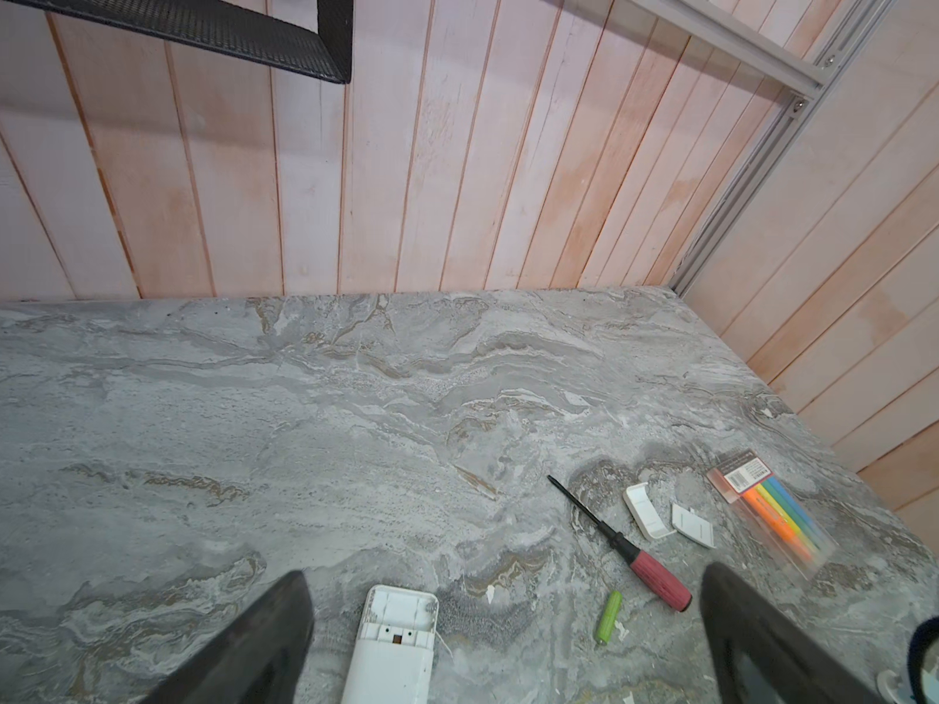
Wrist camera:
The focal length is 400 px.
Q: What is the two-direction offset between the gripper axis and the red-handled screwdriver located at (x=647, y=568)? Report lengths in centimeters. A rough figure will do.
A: right: 14 cm, down: 24 cm
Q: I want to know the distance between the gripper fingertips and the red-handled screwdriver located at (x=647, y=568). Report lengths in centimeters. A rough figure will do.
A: 33 cm
